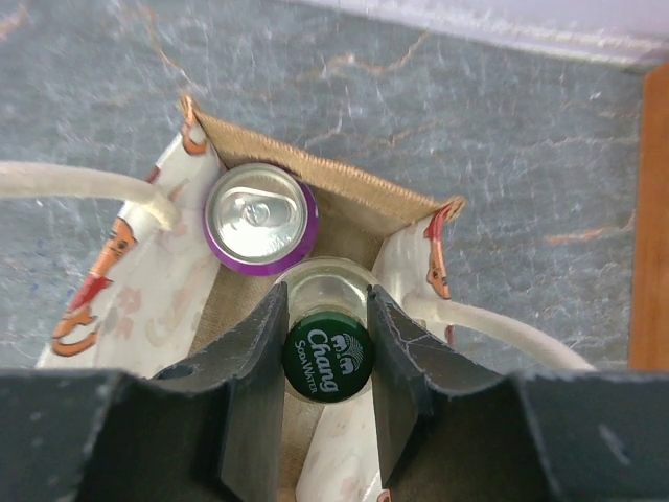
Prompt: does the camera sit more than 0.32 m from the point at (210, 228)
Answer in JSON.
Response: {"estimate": false}

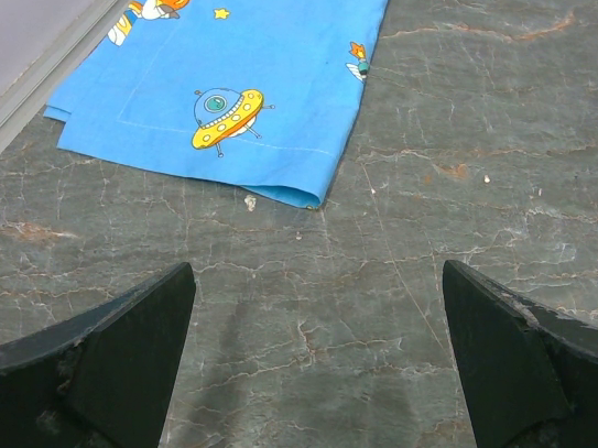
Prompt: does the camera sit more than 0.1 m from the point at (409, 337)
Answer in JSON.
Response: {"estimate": true}

